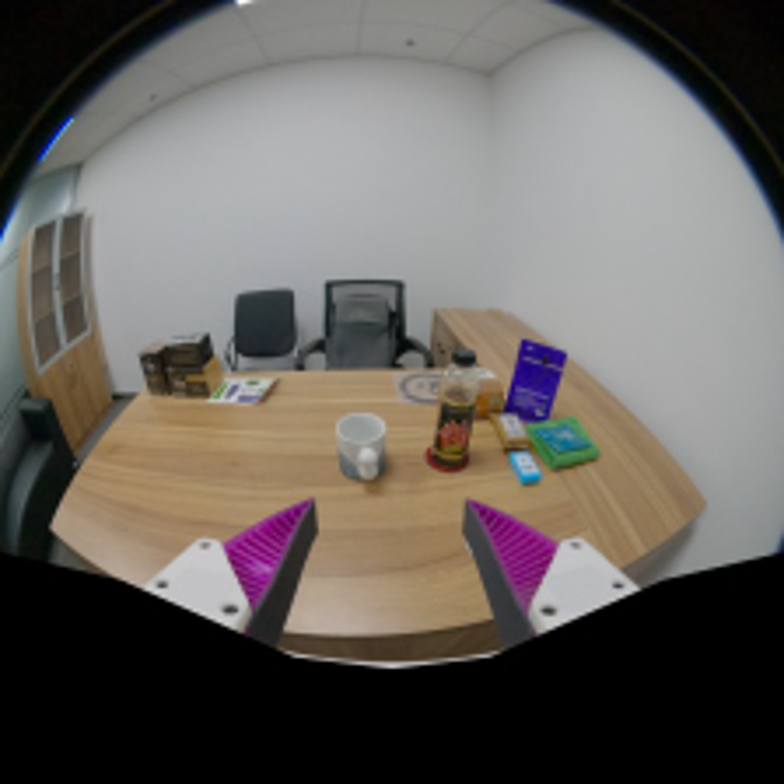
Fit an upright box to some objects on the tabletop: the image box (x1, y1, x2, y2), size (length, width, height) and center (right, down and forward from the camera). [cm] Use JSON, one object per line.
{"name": "white gray mug", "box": [336, 413, 385, 480], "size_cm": [11.5, 8.7, 9.1], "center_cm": [-5.7, 11.1, 54.7]}

